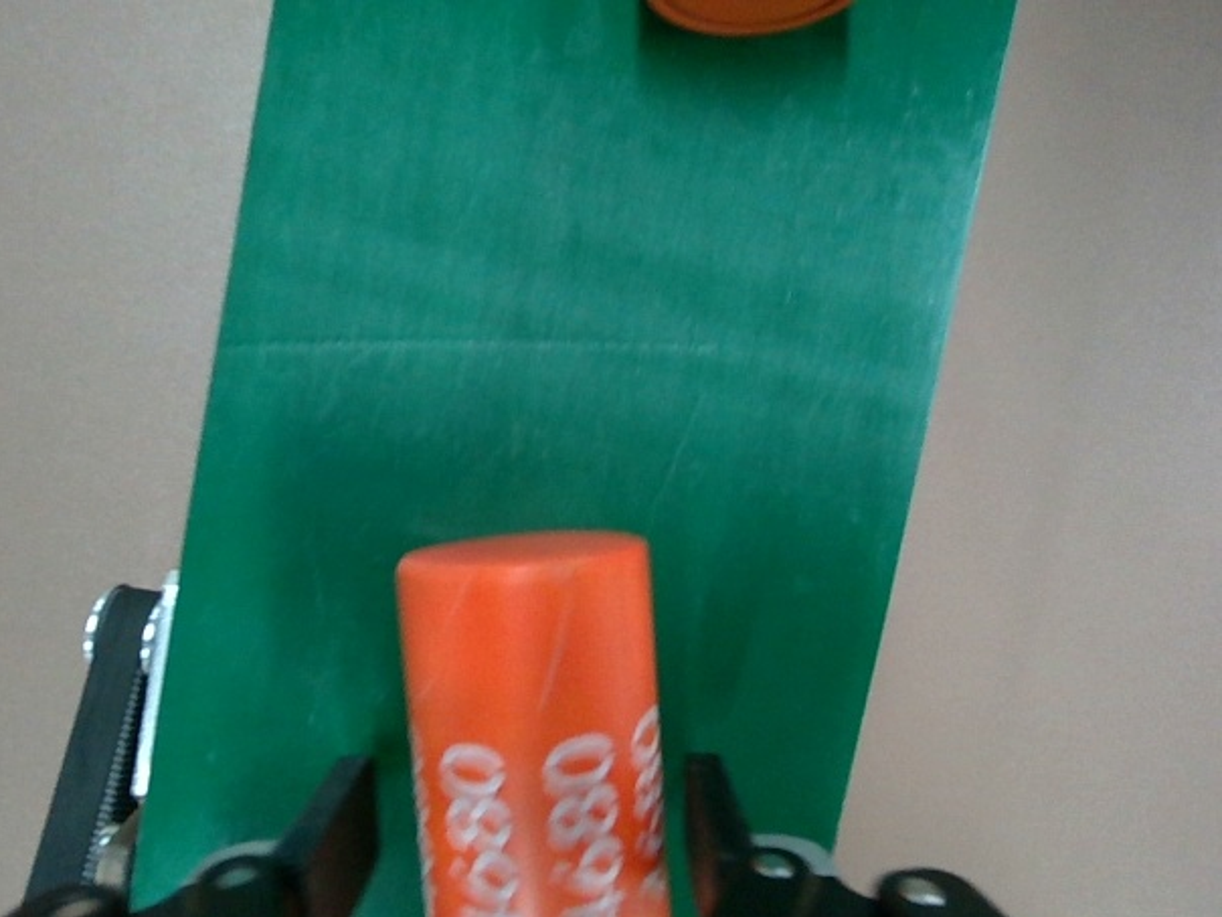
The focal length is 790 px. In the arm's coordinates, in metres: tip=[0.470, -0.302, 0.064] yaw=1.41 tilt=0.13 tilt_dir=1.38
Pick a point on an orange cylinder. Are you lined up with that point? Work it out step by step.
Orange cylinder: at (529, 749)
Spot straight below the gripper: (531, 791)
Offset right in the image ~ -0.003 m
Offset up in the image ~ 0.028 m
Image right, in the arm's axes = (cos(yaw), sin(yaw)) = (cos(1.41), sin(1.41)) = (0.160, 0.987)
Image up, in the arm's axes = (-sin(yaw), cos(yaw)) = (-0.987, 0.160)
Move = offset right * image right + offset up * image up = -0.003 * (0.160, 0.987) + 0.028 * (-0.987, 0.160) = (-0.028, 0.002) m
Goal = tip + move = (0.470, -0.302) + (-0.028, 0.002) = (0.442, -0.300) m
Length of the move = sqrt((-0.028)**2 + 0.002**2) = 0.028 m
Lined up (within 0.02 m)? 0.028 >= 0.02, so no
